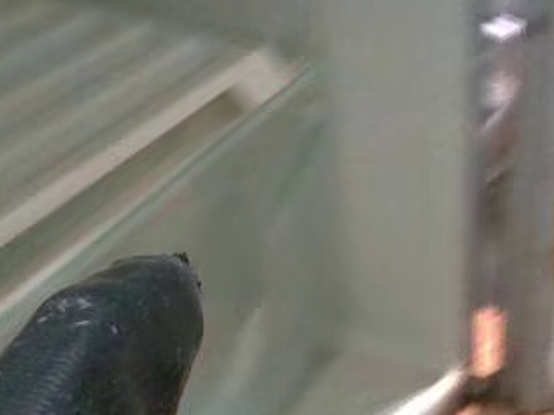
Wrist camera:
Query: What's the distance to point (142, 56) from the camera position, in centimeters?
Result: 33.3 centimeters.
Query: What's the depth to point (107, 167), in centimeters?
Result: 27.2 centimeters.
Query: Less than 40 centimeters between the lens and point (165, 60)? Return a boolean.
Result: True
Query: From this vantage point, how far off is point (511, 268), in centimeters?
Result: 38.4 centimeters.
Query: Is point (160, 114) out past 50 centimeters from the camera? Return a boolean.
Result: False
